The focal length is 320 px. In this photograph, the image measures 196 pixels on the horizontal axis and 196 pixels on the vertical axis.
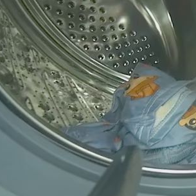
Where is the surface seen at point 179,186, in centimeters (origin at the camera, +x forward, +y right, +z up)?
(26.6, 6.8, -7.8)

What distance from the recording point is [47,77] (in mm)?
511

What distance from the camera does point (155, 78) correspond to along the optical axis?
0.38m

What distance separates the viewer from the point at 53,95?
19.35 inches

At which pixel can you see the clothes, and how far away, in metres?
(180,118), 0.344 metres

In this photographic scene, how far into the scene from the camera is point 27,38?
0.53m

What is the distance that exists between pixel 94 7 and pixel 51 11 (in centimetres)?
6.6

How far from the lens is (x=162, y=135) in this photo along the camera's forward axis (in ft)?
1.13

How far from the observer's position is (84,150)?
0.949 feet

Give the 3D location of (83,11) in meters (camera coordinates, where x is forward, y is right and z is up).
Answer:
(0.529, -0.020, 0.132)

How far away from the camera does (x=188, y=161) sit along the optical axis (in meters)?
0.33

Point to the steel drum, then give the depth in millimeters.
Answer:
(90, 1), 516 millimeters

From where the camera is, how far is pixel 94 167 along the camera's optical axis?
279mm
